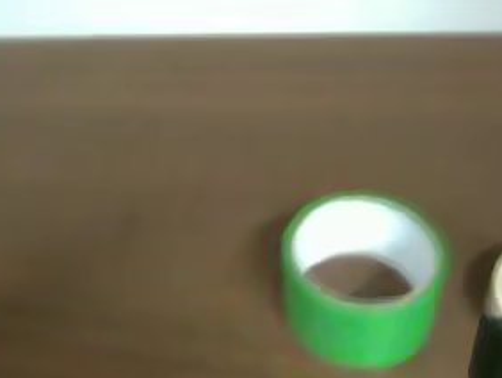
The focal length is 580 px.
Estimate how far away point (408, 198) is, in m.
0.418
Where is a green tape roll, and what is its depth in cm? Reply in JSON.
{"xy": [362, 332], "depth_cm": 30.2}
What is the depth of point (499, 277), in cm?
33.0
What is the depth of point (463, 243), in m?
0.381
